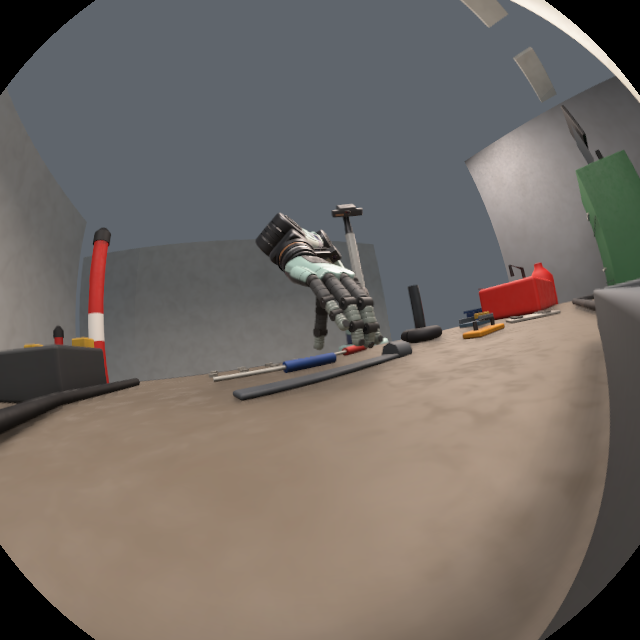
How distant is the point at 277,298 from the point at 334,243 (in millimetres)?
2951

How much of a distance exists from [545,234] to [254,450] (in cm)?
415.0

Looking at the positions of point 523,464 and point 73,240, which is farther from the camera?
point 73,240

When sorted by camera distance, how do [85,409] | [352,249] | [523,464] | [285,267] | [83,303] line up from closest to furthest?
[523,464] < [85,409] < [285,267] < [352,249] < [83,303]

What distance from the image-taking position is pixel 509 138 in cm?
213.5

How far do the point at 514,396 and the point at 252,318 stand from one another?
6.768 metres

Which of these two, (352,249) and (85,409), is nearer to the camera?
(85,409)

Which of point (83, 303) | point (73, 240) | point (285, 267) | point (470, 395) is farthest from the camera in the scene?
point (83, 303)

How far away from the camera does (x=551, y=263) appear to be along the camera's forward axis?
2.168 m

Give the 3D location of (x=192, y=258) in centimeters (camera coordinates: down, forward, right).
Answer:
(-179.3, 602.1, -371.7)

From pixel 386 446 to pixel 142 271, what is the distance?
24.562ft

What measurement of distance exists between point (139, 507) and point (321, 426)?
10.4 cm

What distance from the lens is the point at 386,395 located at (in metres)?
0.170

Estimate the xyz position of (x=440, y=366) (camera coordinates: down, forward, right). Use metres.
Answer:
(0.051, 0.232, 0.132)

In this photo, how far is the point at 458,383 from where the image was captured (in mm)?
154

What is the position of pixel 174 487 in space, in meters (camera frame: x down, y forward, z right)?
(0.065, 0.063, -0.057)

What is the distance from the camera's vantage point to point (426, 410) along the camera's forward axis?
0.120m

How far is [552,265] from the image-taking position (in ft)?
7.082

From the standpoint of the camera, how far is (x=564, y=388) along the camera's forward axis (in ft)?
0.244

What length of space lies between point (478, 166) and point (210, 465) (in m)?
4.887

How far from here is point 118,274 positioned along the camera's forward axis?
4995 millimetres

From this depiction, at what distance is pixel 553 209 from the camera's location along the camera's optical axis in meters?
1.925
